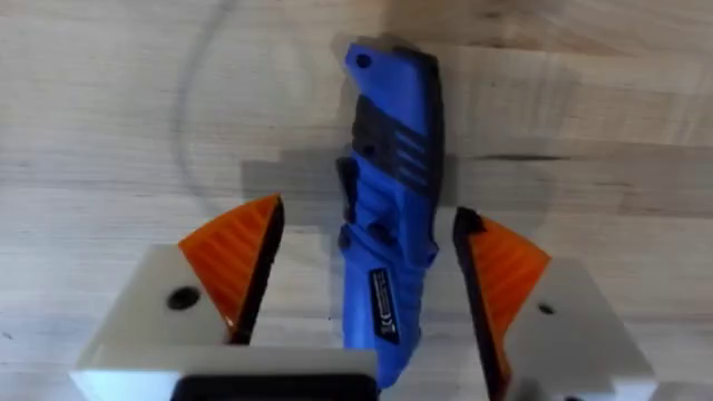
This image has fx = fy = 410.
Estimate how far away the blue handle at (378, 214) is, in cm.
21.2
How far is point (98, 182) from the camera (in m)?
0.233
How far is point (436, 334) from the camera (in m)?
0.286
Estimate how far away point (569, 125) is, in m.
0.229
